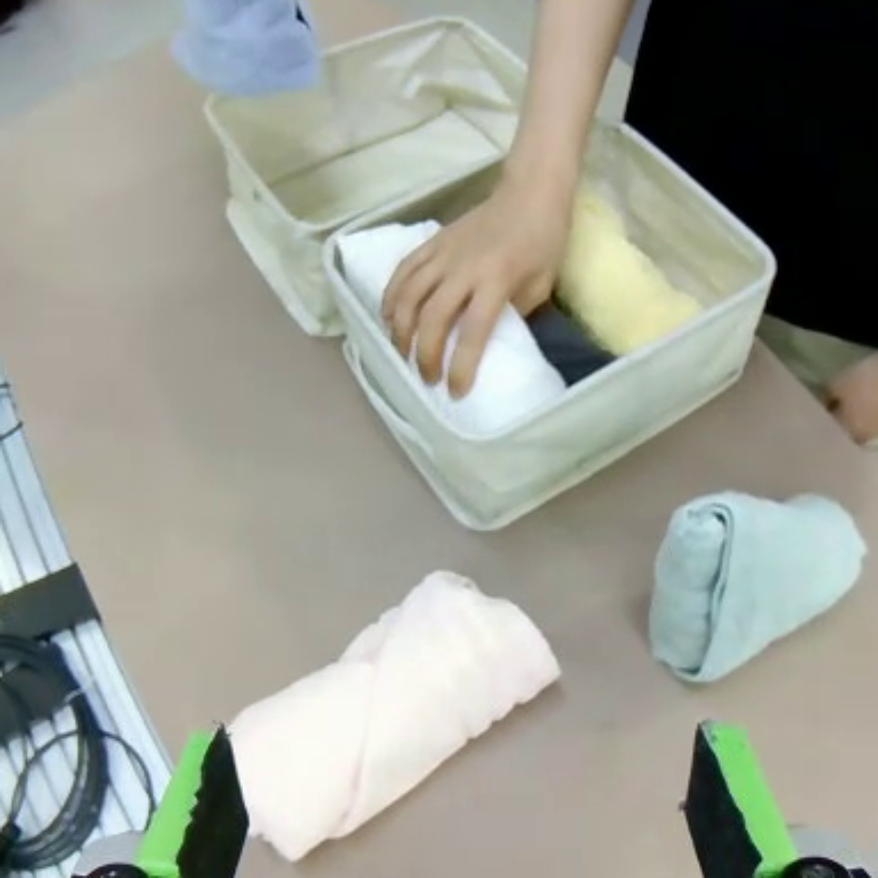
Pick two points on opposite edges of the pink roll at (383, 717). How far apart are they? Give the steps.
Physical size ≈ 9.4 cm
Edge pixels: (340, 658), (427, 777)
Size in the image = sqrt((427 - 340)^2 + (777 - 658)^2) = 147 px
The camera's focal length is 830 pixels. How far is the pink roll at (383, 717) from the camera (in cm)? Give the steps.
Distance = focal length * physical size / size in the image = 830 * 9.4 / 147 = 53.1 cm
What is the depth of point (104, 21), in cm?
246.8
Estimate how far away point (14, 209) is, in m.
0.803
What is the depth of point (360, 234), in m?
0.604
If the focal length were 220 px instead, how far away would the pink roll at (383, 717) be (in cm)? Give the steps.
Distance = focal length * physical size / size in the image = 220 * 9.4 / 147 = 14.1 cm
